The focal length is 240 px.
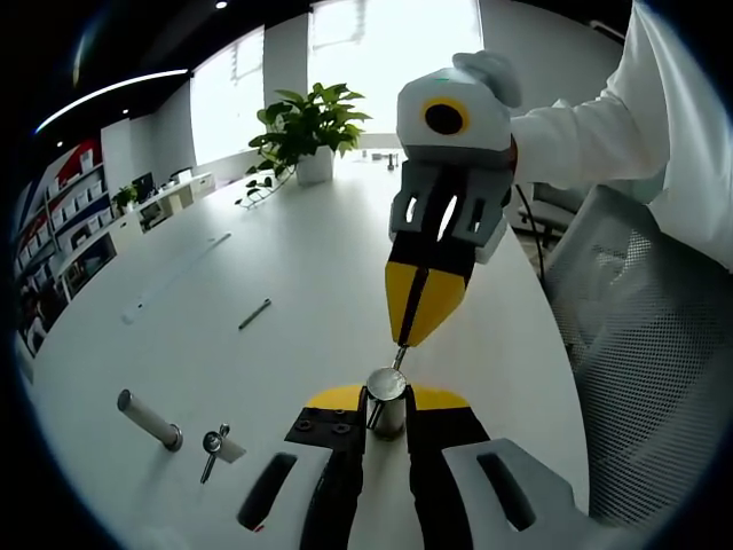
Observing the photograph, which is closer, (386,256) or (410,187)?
(410,187)

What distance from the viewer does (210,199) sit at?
78.2 centimetres

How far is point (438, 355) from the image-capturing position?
200mm

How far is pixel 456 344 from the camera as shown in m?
0.209

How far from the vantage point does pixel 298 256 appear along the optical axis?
1.141 ft

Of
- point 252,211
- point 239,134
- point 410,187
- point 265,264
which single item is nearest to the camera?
point 410,187

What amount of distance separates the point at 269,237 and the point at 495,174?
0.390 metres

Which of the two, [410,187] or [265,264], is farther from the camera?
[265,264]

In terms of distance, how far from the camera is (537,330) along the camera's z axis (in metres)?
0.213

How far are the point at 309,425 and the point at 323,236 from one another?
0.360 meters

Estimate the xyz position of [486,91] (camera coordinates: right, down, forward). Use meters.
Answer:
(0.059, -0.107, 0.097)

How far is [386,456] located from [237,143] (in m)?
3.639

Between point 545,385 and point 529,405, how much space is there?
0.027 m

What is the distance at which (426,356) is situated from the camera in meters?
0.199

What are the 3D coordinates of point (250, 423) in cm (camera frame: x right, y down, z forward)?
(-10.3, 11.1, 14.3)

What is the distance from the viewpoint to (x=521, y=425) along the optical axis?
0.137 meters

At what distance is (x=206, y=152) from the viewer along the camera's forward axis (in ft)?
8.577

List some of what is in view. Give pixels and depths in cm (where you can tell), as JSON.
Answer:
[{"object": "potted plant", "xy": [304, 132], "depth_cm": 61.5}, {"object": "cotter pin", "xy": [397, 358]}]
